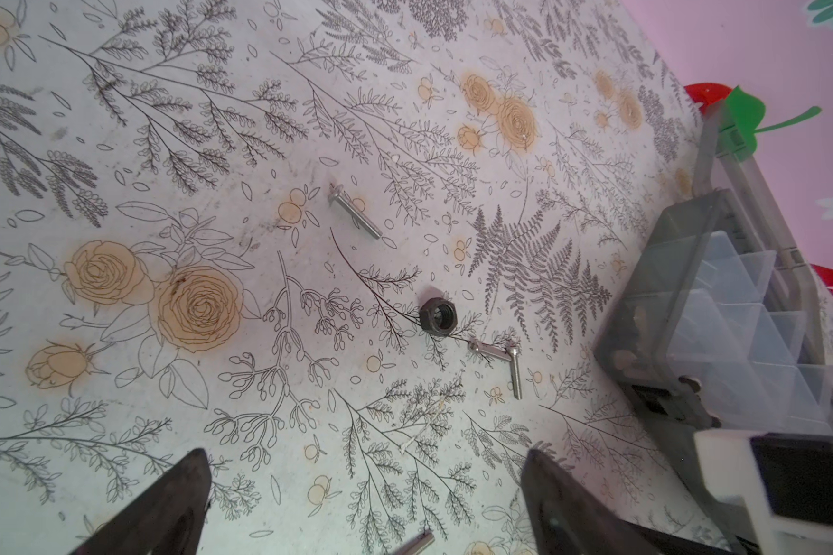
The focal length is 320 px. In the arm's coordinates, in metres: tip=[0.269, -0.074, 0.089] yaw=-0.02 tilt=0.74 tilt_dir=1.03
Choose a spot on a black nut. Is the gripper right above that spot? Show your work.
Black nut: pixel (439, 310)
Spot straight below the gripper: (306, 405)
Gap right in the image ~ 0.082 m
Gap up in the image ~ 0.049 m
Image right, in the arm's axes = (cos(yaw), sin(yaw)) = (cos(-0.02), sin(-0.02)) = (1.000, -0.020)
Image up, in the arm's axes = (-sin(yaw), cos(yaw)) = (0.020, 1.000)
Move = gap right * image right + gap up * image up = 0.082 * (1.000, -0.020) + 0.049 * (0.020, 1.000) = (0.083, 0.047) m
Target = tip + move = (0.269, -0.074) + (0.083, 0.047) = (0.352, -0.027) m
Length of the move = sqrt(0.083**2 + 0.047**2) = 0.095 m
Lined up (within 0.02 m)? 0.095 >= 0.02, so no
